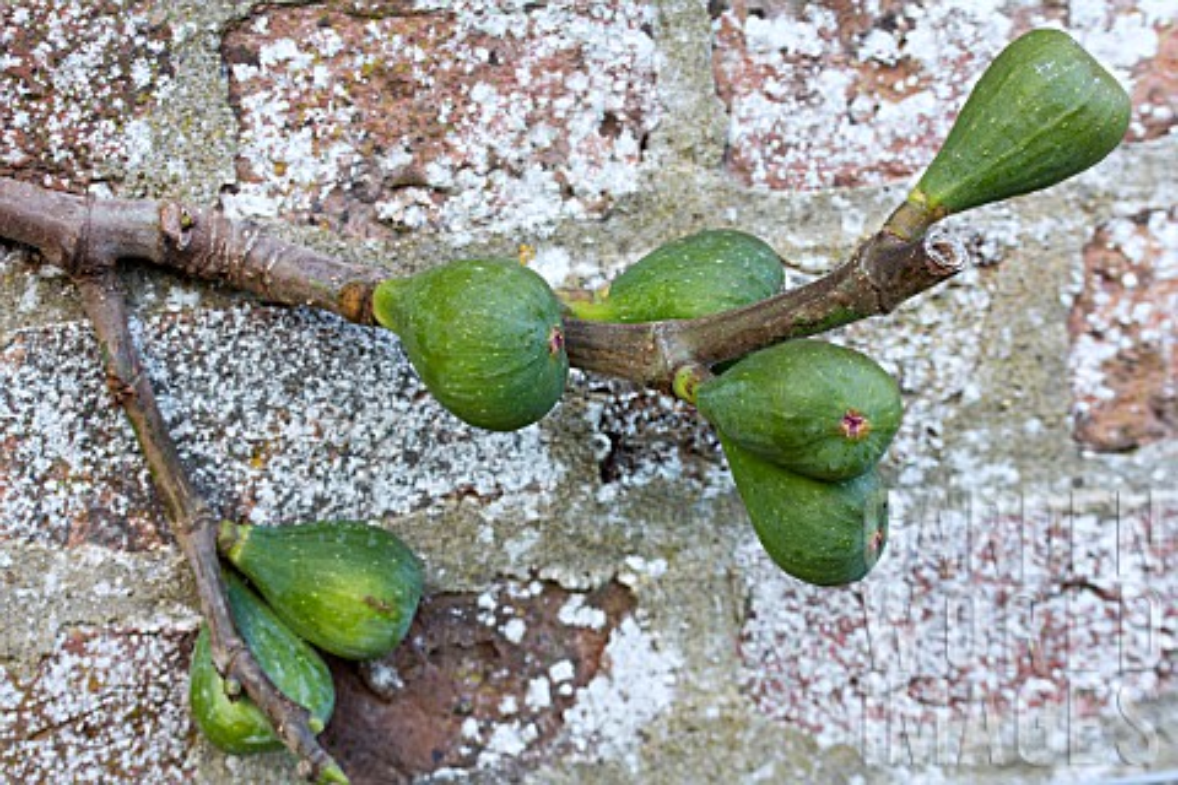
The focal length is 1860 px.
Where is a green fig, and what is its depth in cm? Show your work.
Pixel: (1024, 126)
Opposite edges: (914, 212), (1103, 69)
Size in the image = sqrt((1103 - 914)^2 + (212 - 69)^2) = 237 px
Actual size ≈ 5.3 cm
Distance from the camera = focal length * actual size / size in the image = 1860 * 5.3 / 237 = 41.6 cm
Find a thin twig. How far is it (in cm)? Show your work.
Pixel: (190, 518)
Opposite edges: (82, 263), (312, 778)
Size in the image = sqrt((312 - 82)^2 + (778 - 263)^2) = 564 px
Actual size ≈ 14.9 cm
Distance from the camera = focal length * actual size / size in the image = 1860 * 14.9 / 564 = 49.1 cm
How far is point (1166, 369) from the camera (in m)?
0.524
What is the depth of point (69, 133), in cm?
50.4
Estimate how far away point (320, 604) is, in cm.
48.2
